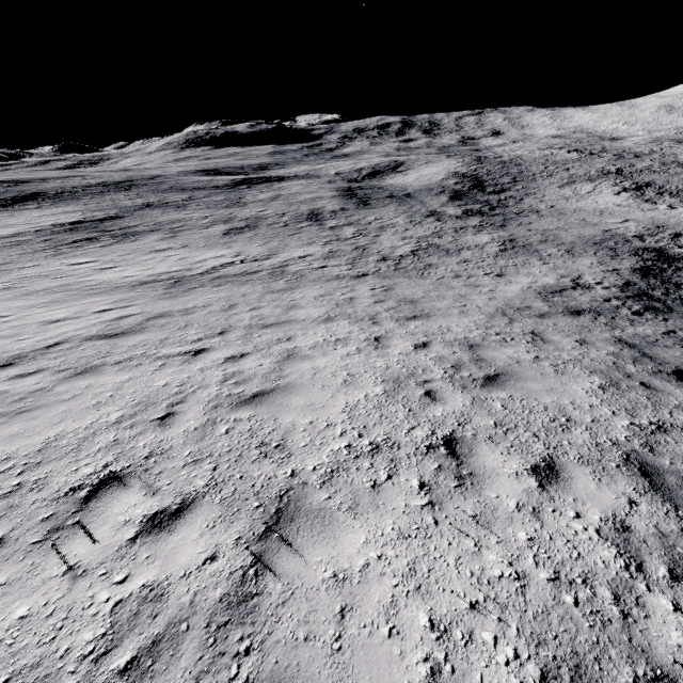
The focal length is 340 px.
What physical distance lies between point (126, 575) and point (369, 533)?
209cm

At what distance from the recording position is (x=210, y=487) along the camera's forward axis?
377cm

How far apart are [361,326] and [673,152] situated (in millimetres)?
76713

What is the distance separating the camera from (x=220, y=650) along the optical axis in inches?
91.4

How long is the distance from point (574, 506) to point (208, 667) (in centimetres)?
343

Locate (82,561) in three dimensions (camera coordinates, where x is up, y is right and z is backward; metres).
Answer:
(-1.93, -2.27, -2.99)

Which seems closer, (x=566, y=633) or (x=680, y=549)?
(x=566, y=633)

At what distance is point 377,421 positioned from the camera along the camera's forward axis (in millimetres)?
4844

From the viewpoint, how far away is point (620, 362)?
723 cm

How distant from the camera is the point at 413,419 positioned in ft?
15.9

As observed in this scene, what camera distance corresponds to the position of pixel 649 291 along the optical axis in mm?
14578

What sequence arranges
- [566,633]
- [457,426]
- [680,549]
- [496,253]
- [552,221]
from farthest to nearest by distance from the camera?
1. [552,221]
2. [496,253]
3. [457,426]
4. [680,549]
5. [566,633]

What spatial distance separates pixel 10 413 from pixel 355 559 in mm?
5965

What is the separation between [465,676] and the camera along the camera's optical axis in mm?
2127

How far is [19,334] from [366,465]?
10.9 m

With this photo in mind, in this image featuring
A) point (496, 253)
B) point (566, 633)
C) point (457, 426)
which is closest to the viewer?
point (566, 633)

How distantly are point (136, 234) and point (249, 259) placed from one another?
15797 mm

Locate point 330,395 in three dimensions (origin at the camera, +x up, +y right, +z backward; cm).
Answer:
(-88, -18, -560)

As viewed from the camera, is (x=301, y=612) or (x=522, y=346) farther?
(x=522, y=346)

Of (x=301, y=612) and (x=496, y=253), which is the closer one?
(x=301, y=612)

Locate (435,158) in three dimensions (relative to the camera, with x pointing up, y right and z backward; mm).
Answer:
(37516, 19359, -70000)

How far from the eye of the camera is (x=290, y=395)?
18.5 feet

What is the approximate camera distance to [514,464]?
3992 mm
